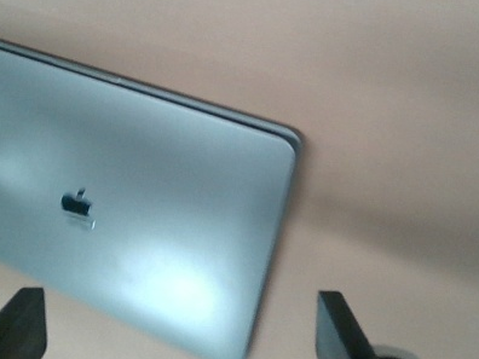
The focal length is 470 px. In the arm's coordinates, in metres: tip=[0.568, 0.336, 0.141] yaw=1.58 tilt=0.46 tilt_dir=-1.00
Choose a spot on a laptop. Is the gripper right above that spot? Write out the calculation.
Laptop: pixel (136, 196)
Where the gripper would land: (283, 156)
Gap right in the image ≈ -0.106 m
Gap up in the image ≈ -0.049 m
Image right, in the arm's axes = (cos(yaw), sin(yaw)) = (cos(1.58), sin(1.58)) = (-0.009, 1.000)
Image up, in the arm's axes = (-sin(yaw), cos(yaw)) = (-1.000, -0.009)
Move = gap right * image right + gap up * image up = -0.106 * (-0.009, 1.000) + (-0.049) * (-1.000, -0.009) = (0.050, -0.106) m
Target = tip + move = (0.568, 0.336) + (0.050, -0.106) = (0.618, 0.230) m
Distance to move = sqrt(0.050^2 + (-0.106)^2) = 0.117 m
Lined up (within 0.02 m)? 0.117 >= 0.02, so no
